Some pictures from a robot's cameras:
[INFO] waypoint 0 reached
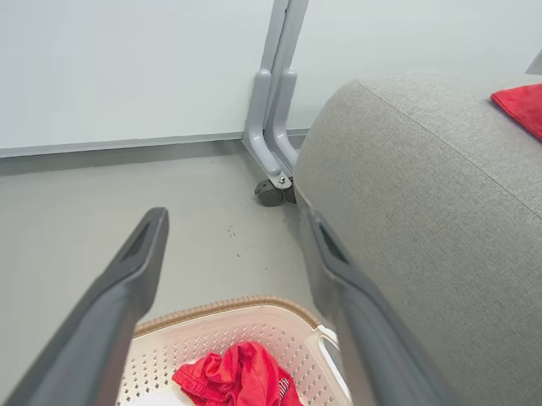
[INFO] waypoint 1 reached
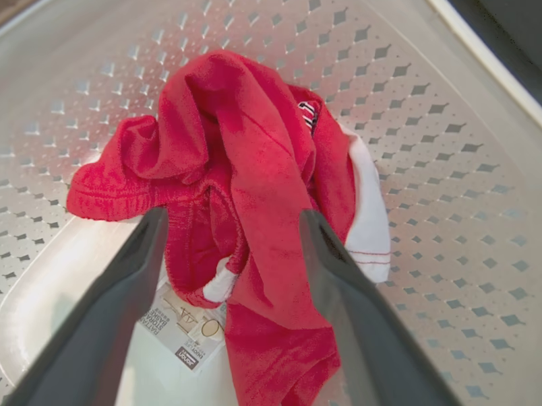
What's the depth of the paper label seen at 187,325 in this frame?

Along the camera's viewing axis, the paper label seen at 187,325 is 0.221 metres out.

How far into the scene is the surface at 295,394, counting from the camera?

By my estimate, the surface at 295,394 is 0.207 metres from the camera.

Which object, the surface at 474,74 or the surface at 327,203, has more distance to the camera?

Between the surface at 327,203 and the surface at 474,74, the one that lies farther from the camera is the surface at 327,203.

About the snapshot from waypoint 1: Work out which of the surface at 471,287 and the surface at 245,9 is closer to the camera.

Of the surface at 471,287 and the surface at 245,9, the camera is closer to the surface at 245,9.

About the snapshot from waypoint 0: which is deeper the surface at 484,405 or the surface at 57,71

Ranking the surface at 484,405 and the surface at 57,71 by depth, the farther comes out as the surface at 57,71.

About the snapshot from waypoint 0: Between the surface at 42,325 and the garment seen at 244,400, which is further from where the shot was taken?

Between the garment seen at 244,400 and the surface at 42,325, the one lying at greater depth is the surface at 42,325.

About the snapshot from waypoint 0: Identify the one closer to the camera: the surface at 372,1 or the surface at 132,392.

Looking at the surface at 372,1 and the surface at 132,392, what sits nearer the lens is the surface at 132,392.

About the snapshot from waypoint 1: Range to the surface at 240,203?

Measured from the camera, the surface at 240,203 is 0.157 metres away.

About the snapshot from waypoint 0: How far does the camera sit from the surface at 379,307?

From the lens, the surface at 379,307 is about 0.076 metres away.

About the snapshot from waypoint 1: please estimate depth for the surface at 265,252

The surface at 265,252 sits 0.163 metres from the camera.

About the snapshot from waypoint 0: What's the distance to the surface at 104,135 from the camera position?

The distance from the camera to the surface at 104,135 is 0.649 metres.

